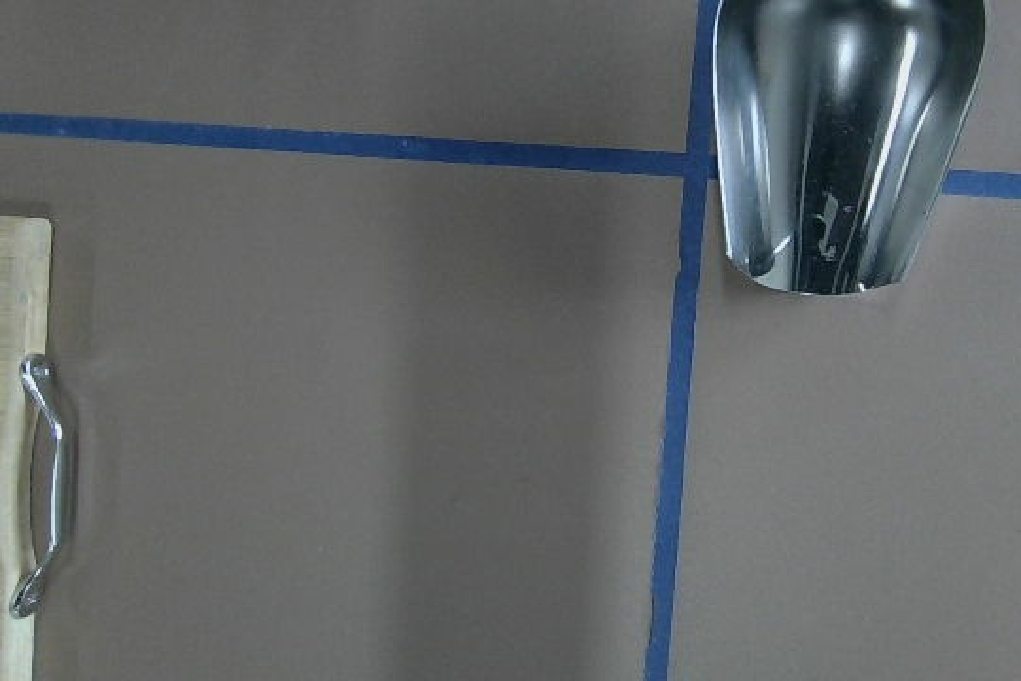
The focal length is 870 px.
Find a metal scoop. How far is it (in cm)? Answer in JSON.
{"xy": [851, 16], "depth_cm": 31.4}
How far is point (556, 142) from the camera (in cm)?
37.0
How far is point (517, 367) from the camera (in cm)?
37.3
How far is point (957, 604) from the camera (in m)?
0.353
